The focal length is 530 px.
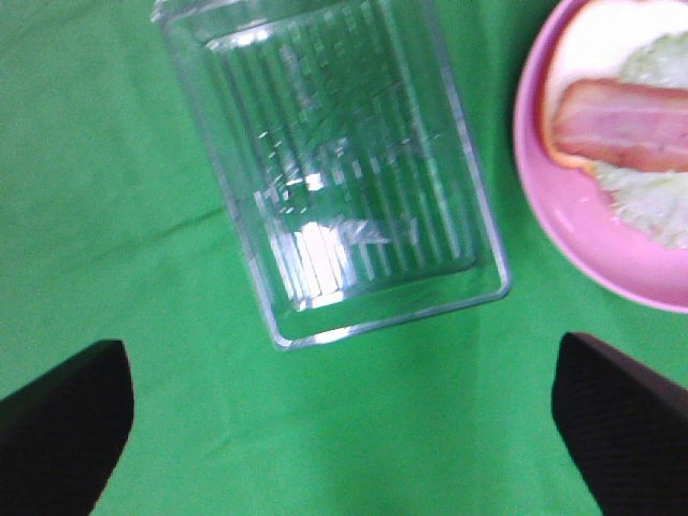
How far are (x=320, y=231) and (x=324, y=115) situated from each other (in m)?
0.070

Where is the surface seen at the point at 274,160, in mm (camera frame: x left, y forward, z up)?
(41, 320, 45)

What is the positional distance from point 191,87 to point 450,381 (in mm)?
242

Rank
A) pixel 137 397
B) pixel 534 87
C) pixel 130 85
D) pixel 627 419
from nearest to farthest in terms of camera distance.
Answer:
1. pixel 627 419
2. pixel 534 87
3. pixel 130 85
4. pixel 137 397

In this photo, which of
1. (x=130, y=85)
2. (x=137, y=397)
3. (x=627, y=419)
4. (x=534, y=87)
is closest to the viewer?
(x=627, y=419)

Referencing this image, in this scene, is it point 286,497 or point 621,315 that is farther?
point 286,497

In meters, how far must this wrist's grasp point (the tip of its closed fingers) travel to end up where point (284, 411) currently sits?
0.247

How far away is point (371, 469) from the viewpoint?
1.168 ft

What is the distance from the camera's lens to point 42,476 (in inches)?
3.43

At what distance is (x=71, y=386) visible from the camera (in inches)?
3.77

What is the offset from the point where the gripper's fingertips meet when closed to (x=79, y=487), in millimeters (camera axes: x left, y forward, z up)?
(48, -22, -15)

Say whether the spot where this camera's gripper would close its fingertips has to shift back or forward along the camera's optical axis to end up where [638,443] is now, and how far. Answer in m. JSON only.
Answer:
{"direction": "back", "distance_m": 0.029}

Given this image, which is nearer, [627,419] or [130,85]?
[627,419]

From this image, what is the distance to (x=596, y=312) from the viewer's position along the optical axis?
0.332 metres

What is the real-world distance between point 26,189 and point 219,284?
0.424 feet

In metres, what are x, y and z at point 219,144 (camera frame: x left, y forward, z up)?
(0.073, 0.319, 0.054)

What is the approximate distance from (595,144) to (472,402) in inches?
6.91

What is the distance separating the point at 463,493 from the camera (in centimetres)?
35.8

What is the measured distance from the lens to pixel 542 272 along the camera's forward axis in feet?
1.077

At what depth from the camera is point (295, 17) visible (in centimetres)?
30.5

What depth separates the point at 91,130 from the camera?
0.319 meters

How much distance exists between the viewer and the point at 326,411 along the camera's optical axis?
1.145 feet

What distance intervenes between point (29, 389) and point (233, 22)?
0.259 meters

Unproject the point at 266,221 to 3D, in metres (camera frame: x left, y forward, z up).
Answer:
(0.047, 0.326, 0.008)

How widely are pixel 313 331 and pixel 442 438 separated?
11.1cm

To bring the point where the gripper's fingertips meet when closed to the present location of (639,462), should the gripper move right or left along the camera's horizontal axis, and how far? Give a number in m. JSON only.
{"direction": "right", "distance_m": 0.051}

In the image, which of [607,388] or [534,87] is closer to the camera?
[607,388]
